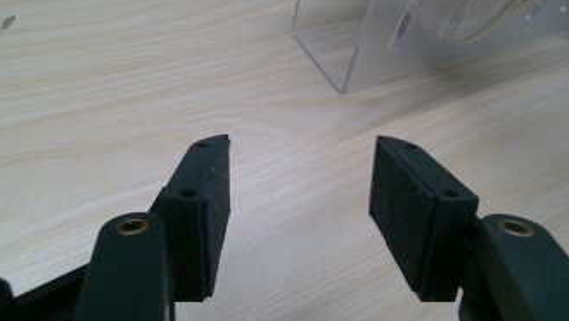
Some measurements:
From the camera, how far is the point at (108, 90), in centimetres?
20.8 cm.
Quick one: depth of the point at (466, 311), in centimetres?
7.5 cm.
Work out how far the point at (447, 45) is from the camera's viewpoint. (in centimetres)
24.0 cm.
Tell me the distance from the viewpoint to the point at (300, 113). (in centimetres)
21.7 cm.
